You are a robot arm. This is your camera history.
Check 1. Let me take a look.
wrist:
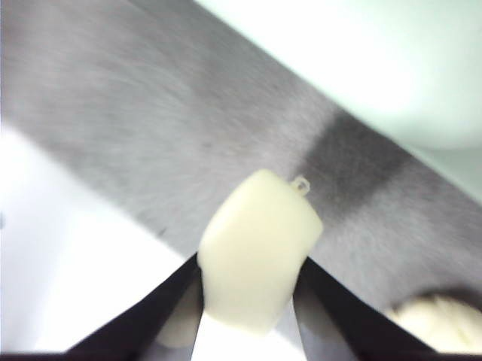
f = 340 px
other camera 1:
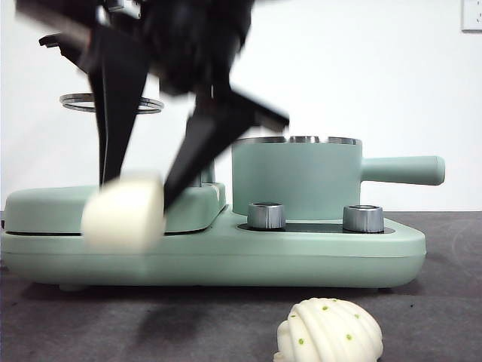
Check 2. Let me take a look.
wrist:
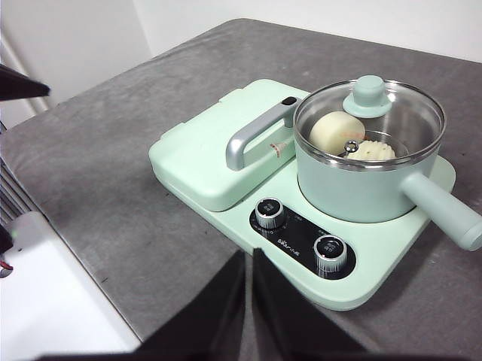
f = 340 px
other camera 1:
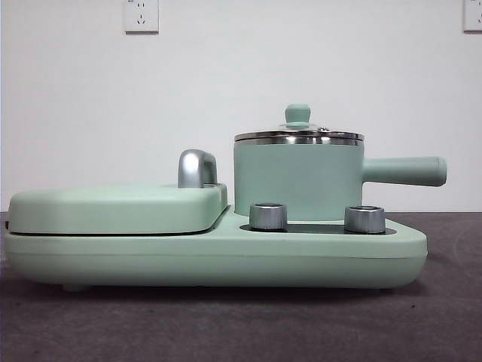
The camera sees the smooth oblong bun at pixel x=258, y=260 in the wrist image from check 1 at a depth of 10.2 centimeters.
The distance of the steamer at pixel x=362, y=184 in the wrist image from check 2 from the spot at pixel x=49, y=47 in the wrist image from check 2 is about 142.8 centimeters.
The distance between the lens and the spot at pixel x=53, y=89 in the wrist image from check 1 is 21.8 centimeters.
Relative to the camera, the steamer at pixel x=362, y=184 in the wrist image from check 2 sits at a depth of 34.3 centimeters.
